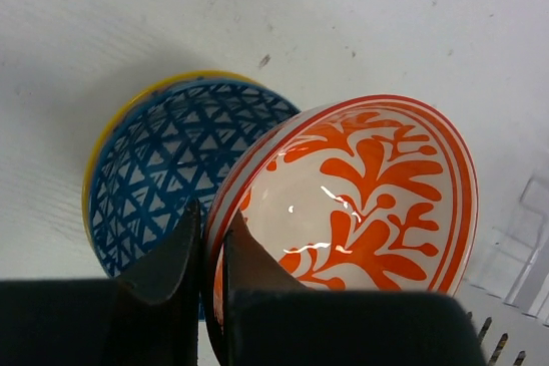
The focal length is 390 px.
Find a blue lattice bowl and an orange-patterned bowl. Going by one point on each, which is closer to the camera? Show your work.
Blue lattice bowl: at (169, 149), depth ≈ 21.0 cm
Orange-patterned bowl: at (356, 193), depth ≈ 17.3 cm
Compare the depths: 17.3 < 21.0
Answer: orange-patterned bowl
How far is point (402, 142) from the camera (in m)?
0.155
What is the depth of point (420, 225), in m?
0.166
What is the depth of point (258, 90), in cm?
17.5
